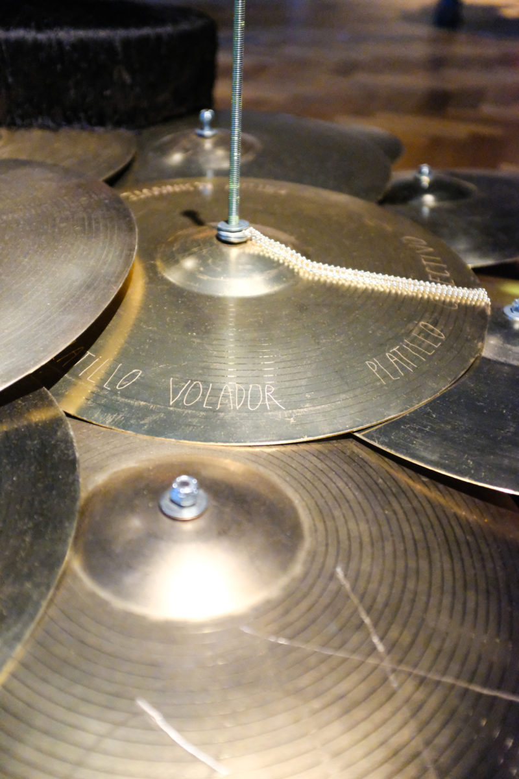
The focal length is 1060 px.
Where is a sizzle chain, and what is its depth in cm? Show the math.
Location: (364, 276)
Endpoints: (248, 236), (488, 304)
Span in pixels = √((488 - 248)² + (304 - 236)²) = 249 px
Real span ≈ 20.0 cm
Depth = focal length × real span / span in pixels = 1060 × 20.0 / 249 = 85.1 cm
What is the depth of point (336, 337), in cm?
78.6
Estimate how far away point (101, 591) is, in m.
0.640
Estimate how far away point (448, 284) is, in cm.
86.4
